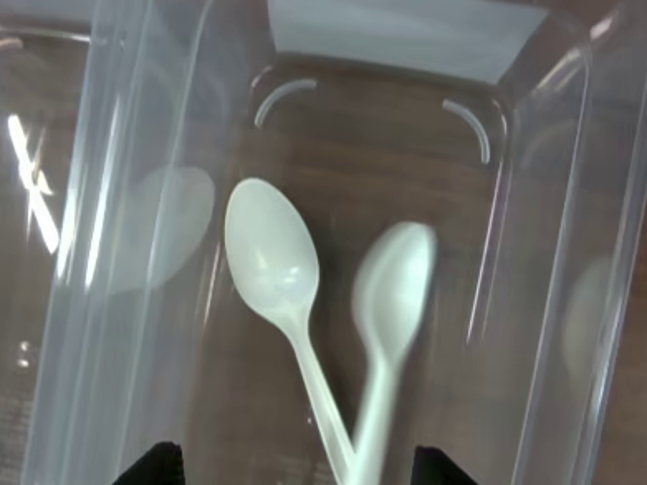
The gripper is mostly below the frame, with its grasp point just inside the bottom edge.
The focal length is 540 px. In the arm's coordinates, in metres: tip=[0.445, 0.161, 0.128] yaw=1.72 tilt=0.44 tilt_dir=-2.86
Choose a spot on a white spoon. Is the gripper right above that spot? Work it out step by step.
White spoon: pixel (273, 264)
Spot straight below the gripper: (316, 357)
Offset right in the picture: about -0.018 m
Offset up in the picture: about 0.039 m
Picture right, in the arm's axes = (cos(yaw), sin(yaw)) = (cos(1.72), sin(1.72)) = (-0.149, 0.989)
Picture up, in the arm's axes = (-sin(yaw), cos(yaw)) = (-0.989, -0.149)
Move = offset right * picture right + offset up * picture up = -0.018 * (-0.149, 0.989) + 0.039 * (-0.989, -0.149) = (-0.036, -0.024) m
Target = tip + move = (0.445, 0.161) + (-0.036, -0.024) = (0.409, 0.137) m
Distance to move = sqrt((-0.036)^2 + (-0.024)^2) = 0.043 m
Lined up (within 0.02 m)? 0.043 >= 0.02, so no
